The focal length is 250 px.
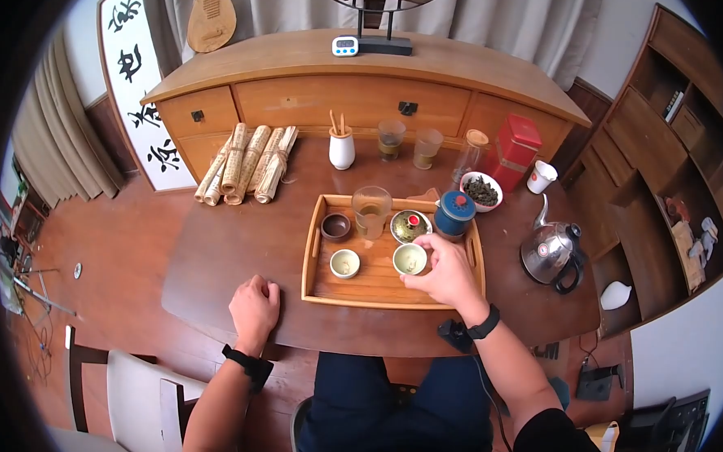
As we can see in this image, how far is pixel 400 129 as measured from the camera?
61.9 cm

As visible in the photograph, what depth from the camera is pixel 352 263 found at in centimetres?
48.8

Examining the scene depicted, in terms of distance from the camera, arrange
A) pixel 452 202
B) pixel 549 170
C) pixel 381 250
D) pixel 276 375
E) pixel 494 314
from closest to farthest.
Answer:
pixel 494 314
pixel 452 202
pixel 381 250
pixel 549 170
pixel 276 375

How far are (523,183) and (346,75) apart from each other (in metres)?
0.606

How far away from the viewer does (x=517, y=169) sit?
1.863ft

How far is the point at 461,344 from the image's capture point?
14.12 inches

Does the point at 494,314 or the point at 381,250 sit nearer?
the point at 494,314

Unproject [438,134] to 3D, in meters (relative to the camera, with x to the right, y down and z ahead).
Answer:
(0.201, -0.246, 0.613)

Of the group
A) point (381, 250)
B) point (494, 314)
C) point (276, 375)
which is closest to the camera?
point (494, 314)

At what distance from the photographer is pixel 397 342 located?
42.8 centimetres

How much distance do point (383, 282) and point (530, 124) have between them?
559mm

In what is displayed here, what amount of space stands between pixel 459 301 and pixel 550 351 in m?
0.917

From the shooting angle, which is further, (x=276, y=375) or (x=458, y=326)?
(x=276, y=375)

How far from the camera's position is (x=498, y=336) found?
31.8 cm

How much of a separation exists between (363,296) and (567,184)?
67.70 inches

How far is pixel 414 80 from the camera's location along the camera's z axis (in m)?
0.564

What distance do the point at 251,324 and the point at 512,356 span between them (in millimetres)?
442

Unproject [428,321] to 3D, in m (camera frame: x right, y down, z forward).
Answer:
(0.129, 0.186, 0.452)

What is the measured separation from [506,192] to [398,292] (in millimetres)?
445

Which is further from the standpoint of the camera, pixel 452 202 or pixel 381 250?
pixel 381 250

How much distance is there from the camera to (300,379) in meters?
0.907

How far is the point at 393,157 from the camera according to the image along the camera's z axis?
0.696 metres

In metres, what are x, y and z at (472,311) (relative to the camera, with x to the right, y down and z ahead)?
(0.166, 0.128, 0.336)
